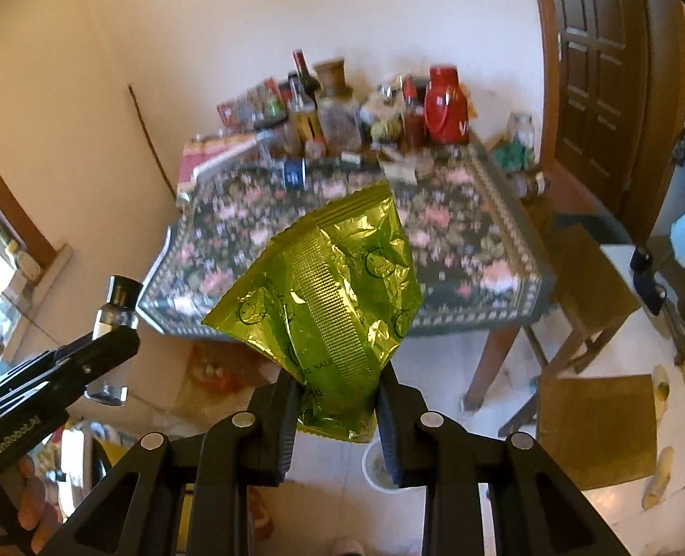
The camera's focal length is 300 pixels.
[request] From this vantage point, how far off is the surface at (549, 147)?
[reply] 83.9 centimeters
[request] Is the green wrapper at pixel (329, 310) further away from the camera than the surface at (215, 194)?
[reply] nope
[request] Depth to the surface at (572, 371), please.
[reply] 83.3 centimeters
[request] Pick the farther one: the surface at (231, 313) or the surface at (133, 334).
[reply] the surface at (133, 334)
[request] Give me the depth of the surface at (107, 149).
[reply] 76.8 centimeters
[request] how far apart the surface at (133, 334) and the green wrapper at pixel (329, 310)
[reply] 11.9 centimeters
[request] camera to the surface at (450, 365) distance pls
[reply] 100.9 centimeters
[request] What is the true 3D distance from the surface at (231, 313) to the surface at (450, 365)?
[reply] 105.7 centimeters
